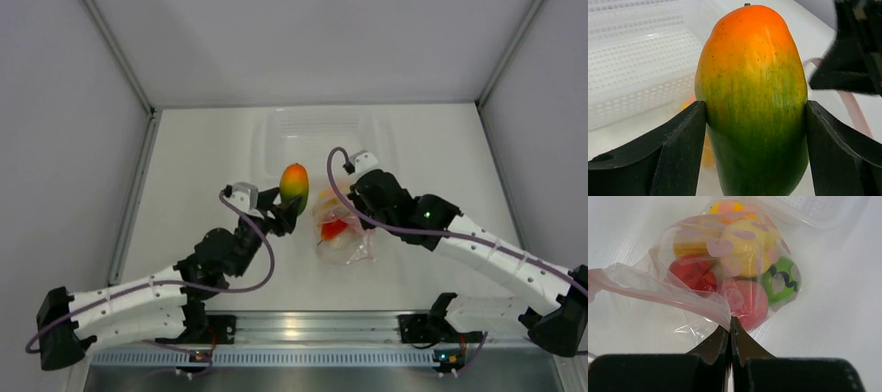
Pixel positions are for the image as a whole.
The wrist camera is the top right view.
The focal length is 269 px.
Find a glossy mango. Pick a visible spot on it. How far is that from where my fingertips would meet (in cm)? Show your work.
Where the fingertips would meet: at (754, 108), depth ≈ 14.9 cm
Glossy mango: at (751, 101), depth ≈ 13.0 cm
Ahead = object depth − fingertip depth = 13.0 − 14.9 = -1.9 cm
Right of the fingertips ≈ -0.2 cm
Down from the fingertips ≈ -0.6 cm
Total distance = √(ahead² + right² + down²) = √((-1.9)² + (-0.2)² + (-0.6)²) = 2.0 cm
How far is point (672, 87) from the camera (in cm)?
41.6
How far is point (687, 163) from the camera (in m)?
0.108
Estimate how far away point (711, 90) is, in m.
0.137
